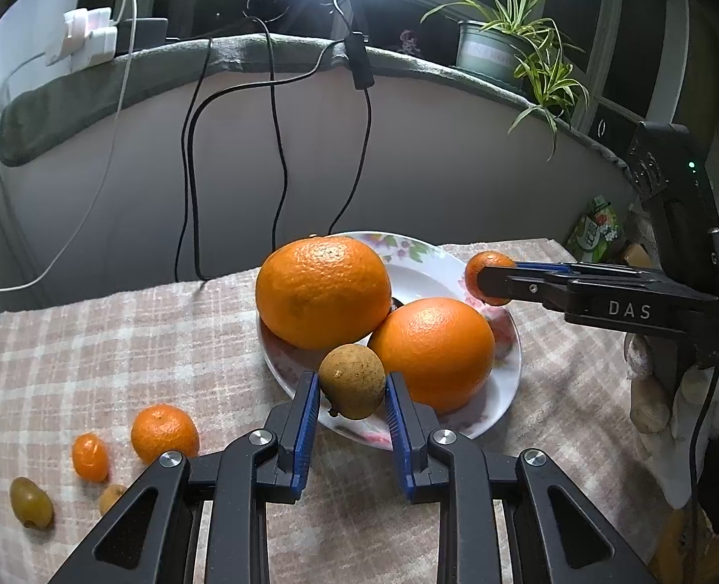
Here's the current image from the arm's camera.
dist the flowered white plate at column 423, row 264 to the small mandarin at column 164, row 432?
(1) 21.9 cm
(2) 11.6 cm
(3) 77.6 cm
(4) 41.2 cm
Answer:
(1) 21.9 cm
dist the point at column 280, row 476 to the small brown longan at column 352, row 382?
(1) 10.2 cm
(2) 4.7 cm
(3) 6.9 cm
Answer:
(2) 4.7 cm
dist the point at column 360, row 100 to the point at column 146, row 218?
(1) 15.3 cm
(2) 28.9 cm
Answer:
(2) 28.9 cm
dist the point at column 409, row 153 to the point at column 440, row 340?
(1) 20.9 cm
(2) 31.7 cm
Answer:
(2) 31.7 cm
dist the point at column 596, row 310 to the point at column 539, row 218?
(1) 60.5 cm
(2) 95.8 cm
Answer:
(1) 60.5 cm
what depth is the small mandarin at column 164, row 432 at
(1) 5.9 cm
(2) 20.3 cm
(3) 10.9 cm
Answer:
(3) 10.9 cm
